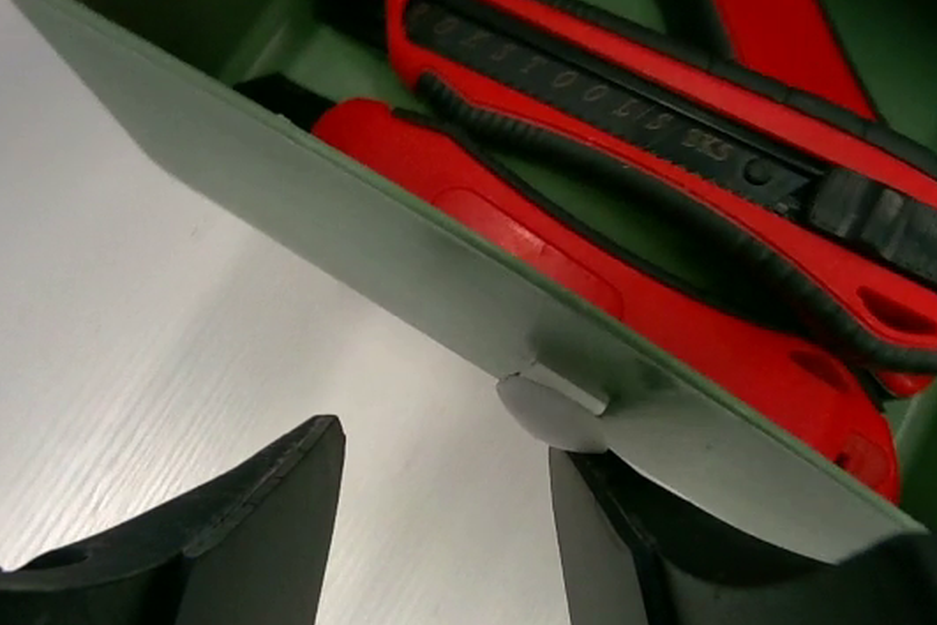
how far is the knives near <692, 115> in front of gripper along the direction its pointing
Something like 3.4 cm.
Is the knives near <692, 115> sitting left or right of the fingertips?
I'd say right.
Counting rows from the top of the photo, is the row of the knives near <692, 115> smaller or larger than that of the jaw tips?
The row number is smaller for the knives near <692, 115>.
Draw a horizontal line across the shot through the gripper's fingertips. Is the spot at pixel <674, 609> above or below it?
The spot at pixel <674, 609> appears below the gripper's fingertips in the shot.
